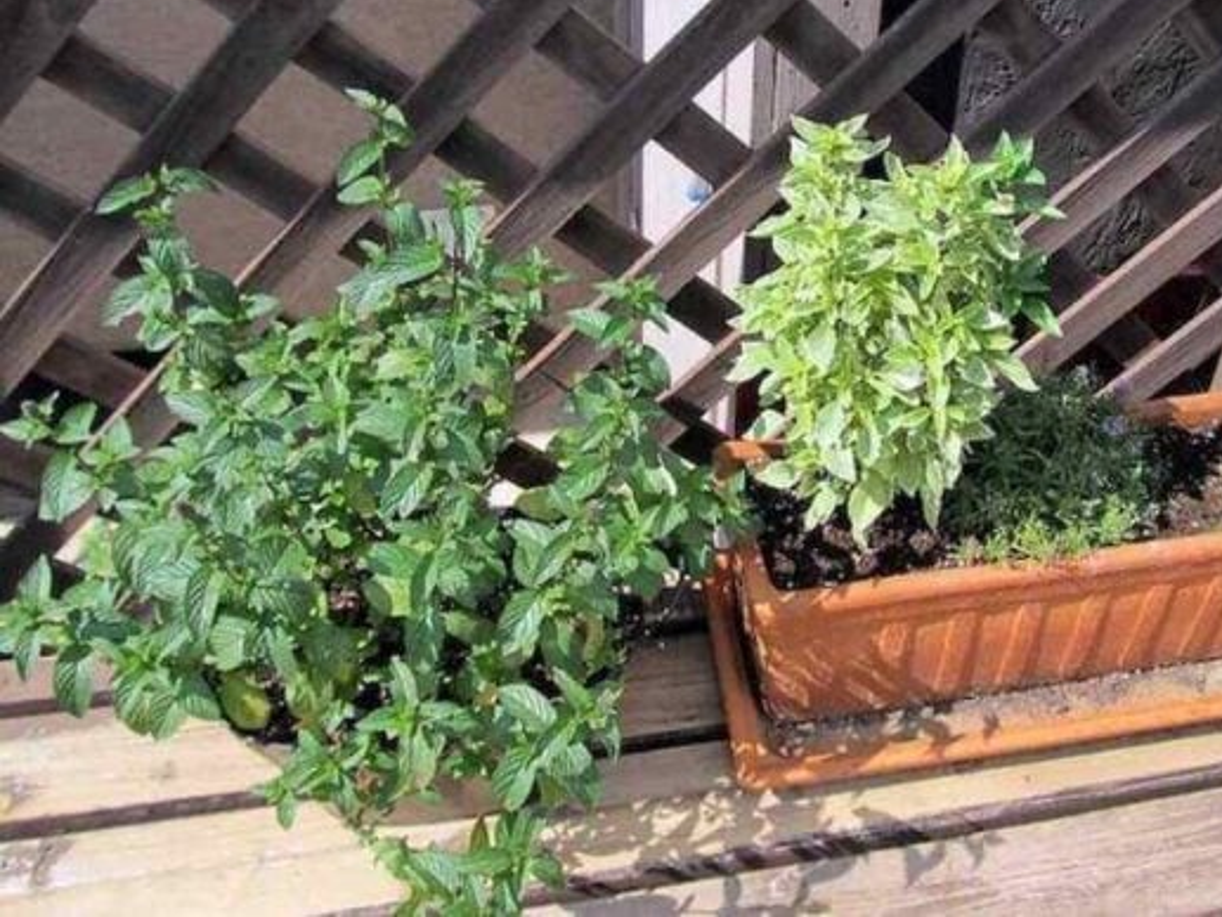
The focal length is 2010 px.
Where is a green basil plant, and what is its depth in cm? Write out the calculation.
Pixel: (887, 317)
Edge pixels: (821, 521), (953, 142)
Size in the image = sqrt((953 - 821)^2 + (521 - 142)^2) = 401 px
Real size: about 25.6 cm
Depth = focal length * real size / size in the image = 2010 * 25.6 / 401 = 128.3 cm
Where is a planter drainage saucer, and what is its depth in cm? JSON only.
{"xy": [1036, 707], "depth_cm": 144.8}
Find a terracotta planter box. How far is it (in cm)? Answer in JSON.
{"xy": [1043, 608], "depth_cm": 139.0}
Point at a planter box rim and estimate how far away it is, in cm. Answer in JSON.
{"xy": [1043, 573], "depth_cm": 136.8}
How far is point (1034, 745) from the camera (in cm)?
142.3
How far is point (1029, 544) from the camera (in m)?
1.38
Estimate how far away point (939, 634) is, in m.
1.39
